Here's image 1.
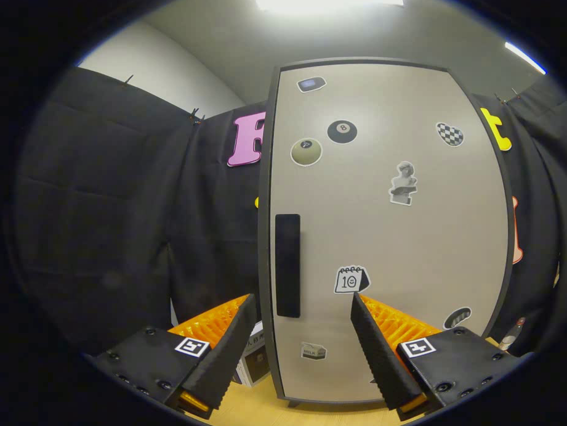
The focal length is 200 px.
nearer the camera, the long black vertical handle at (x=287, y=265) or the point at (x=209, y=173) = The long black vertical handle at (x=287, y=265)
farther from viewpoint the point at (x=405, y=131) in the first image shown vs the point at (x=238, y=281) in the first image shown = The point at (x=238, y=281) in the first image shown
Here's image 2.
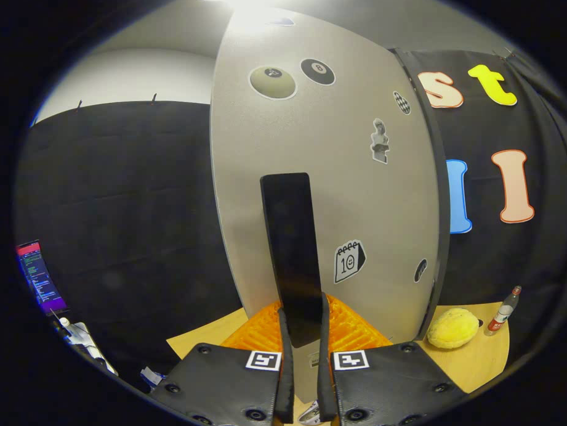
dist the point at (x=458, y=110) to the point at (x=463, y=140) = 6.3 in
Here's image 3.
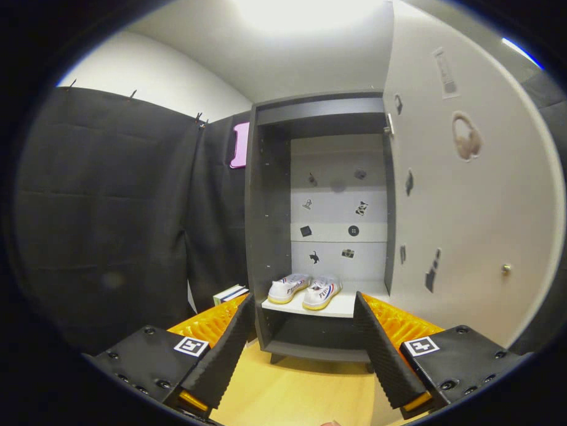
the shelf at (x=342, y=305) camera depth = 18.0 in
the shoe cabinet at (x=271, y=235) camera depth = 22.7 in
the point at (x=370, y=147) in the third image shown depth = 25.8 in
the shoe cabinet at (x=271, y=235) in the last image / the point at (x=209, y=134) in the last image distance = 38.7 in
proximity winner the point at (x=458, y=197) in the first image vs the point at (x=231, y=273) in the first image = The point at (x=458, y=197) in the first image
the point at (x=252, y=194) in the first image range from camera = 32.1 in
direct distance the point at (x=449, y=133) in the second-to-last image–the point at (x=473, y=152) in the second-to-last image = 5.0 in
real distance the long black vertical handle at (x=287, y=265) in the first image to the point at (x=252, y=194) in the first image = 23.9 in
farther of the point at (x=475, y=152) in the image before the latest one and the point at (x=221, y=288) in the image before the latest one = The point at (x=221, y=288) in the image before the latest one
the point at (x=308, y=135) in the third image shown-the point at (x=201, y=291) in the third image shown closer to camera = The point at (x=308, y=135) in the third image shown
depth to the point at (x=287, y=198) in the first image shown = 10.7 in
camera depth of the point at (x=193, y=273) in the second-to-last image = 39.4 in
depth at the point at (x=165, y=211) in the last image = 38.2 in
